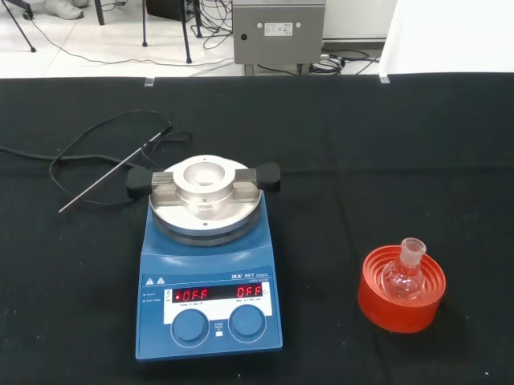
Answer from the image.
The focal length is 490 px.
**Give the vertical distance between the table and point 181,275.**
2.1 inches

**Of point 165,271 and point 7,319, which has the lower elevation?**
Point 7,319

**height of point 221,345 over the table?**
1.3 inches

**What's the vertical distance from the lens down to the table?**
19.6 inches

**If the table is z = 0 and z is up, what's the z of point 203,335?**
1.4 inches

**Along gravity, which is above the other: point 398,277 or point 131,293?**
Point 398,277

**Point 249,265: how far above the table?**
2.2 inches

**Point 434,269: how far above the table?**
1.9 inches

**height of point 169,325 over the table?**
1.5 inches

